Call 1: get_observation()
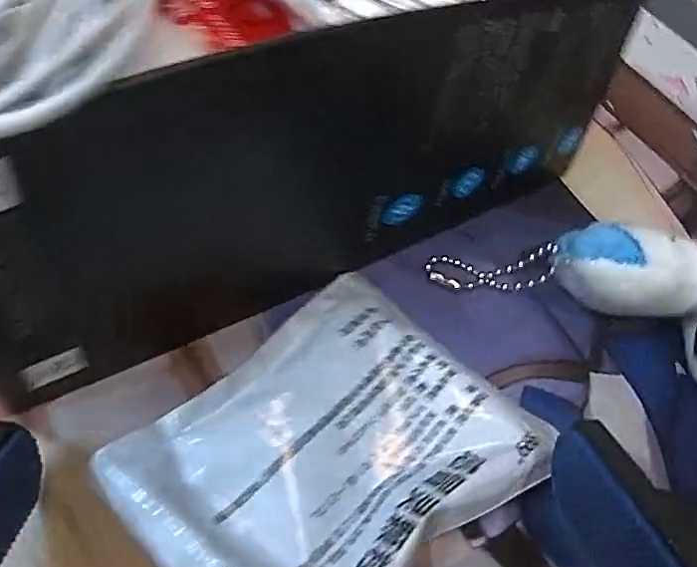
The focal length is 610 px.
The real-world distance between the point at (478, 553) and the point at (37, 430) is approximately 10 centimeters.
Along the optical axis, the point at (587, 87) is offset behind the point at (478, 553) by 4 centimeters.
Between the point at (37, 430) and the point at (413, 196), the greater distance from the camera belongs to the point at (413, 196).
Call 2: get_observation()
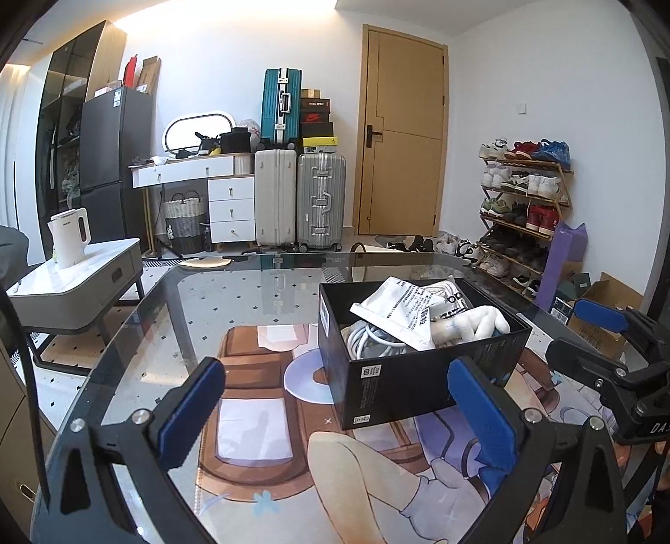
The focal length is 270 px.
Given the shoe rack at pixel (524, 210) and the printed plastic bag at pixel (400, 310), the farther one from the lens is the shoe rack.
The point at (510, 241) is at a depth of 152 centimeters.
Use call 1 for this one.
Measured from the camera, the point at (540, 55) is 13 centimeters away.
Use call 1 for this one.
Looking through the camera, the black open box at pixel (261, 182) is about 12 centimeters away.
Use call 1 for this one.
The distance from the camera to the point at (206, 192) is 11 centimeters.
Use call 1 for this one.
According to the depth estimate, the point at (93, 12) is 9 centimeters from the camera.
